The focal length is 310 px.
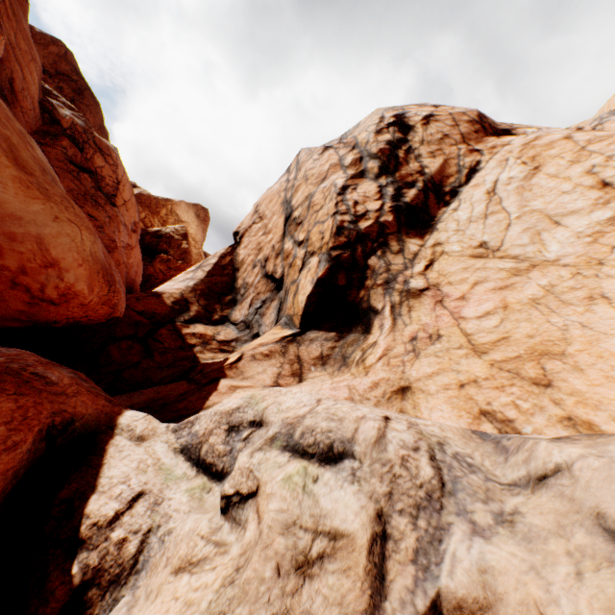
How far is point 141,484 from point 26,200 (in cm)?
861

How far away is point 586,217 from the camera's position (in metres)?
10.8

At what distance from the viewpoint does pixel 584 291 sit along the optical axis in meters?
8.64

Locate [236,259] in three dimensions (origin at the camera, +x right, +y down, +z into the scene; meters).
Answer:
(-4.96, -3.34, 21.58)

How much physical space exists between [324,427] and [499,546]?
1803 millimetres

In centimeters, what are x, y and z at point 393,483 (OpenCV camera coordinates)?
(76, 155, 271)

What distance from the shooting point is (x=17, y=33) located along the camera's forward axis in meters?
19.0

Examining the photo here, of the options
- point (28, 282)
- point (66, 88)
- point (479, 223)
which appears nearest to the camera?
point (28, 282)

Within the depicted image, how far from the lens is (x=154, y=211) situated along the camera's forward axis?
192 feet

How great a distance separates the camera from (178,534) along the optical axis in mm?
4125

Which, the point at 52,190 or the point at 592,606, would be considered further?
the point at 52,190

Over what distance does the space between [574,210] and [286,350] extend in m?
11.7

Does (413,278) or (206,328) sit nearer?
(413,278)

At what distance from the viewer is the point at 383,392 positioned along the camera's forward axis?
8617 mm

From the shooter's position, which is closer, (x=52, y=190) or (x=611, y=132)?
(x=52, y=190)

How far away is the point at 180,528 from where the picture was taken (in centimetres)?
425

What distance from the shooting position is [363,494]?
2.74 meters

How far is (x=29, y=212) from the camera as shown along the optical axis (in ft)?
28.3

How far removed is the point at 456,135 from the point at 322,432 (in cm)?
1896

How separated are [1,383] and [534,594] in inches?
280

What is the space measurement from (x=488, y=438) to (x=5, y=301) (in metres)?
12.2

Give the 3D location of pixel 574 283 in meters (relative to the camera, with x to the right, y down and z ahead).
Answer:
(7.85, -0.69, 9.05)

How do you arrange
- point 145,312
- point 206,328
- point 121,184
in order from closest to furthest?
point 145,312
point 206,328
point 121,184
